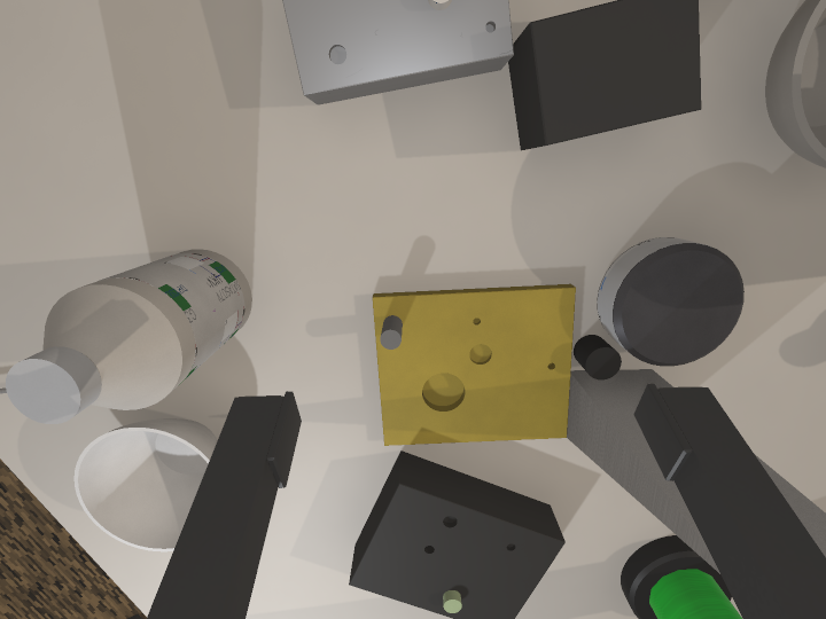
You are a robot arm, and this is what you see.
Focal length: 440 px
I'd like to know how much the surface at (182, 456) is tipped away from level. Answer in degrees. 0
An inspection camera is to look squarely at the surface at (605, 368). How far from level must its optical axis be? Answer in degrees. 90
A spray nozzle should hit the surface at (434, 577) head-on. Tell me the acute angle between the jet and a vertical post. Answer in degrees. 0
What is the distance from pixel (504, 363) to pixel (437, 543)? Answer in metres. 0.15
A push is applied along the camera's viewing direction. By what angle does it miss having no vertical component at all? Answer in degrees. 73
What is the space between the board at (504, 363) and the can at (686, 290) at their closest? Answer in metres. 0.02
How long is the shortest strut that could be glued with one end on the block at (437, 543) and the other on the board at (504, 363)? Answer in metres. 0.01
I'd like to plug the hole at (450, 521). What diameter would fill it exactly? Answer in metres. 0.01
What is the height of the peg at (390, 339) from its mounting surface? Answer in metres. 0.03
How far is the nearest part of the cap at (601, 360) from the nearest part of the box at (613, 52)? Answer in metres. 0.14
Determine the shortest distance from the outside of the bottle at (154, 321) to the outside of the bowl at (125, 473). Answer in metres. 0.04
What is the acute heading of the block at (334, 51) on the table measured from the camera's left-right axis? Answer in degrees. 10
